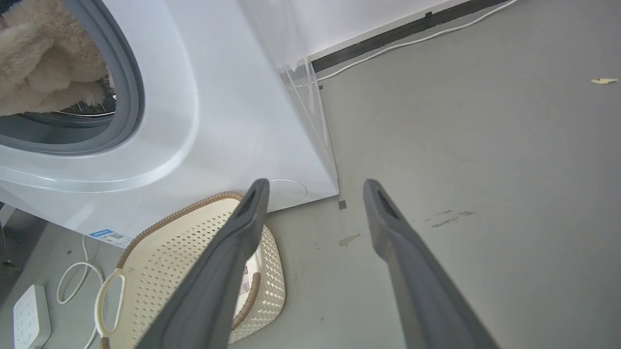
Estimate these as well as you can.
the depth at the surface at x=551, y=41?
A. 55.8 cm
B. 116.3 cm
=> A. 55.8 cm
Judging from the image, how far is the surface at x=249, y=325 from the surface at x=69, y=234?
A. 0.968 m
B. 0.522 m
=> A. 0.968 m
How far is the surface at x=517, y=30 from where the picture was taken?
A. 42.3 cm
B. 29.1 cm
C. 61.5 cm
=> C. 61.5 cm
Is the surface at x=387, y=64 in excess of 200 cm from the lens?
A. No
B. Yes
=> A. No
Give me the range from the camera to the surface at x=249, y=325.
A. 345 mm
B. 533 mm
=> A. 345 mm
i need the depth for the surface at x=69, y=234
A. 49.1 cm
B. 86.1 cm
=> B. 86.1 cm
